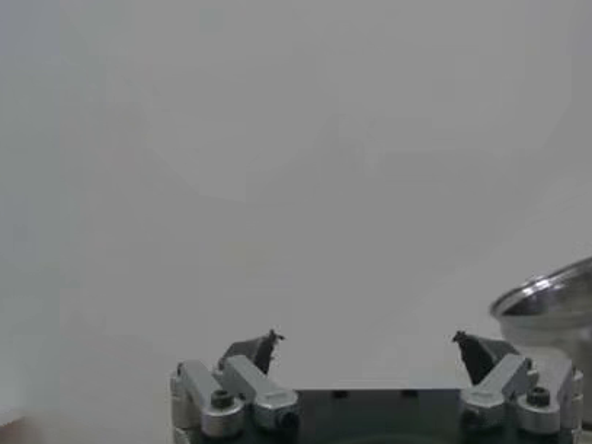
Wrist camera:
Find the pale white counter. Give the pixel, then the depth in inches.
column 92, row 398, 25.8 inches
Checking: how far is the spot at column 230, row 47 from my camera right now? Use a full sentence.
In camera coordinates, the spot at column 230, row 47 has a depth of 24.6 inches.
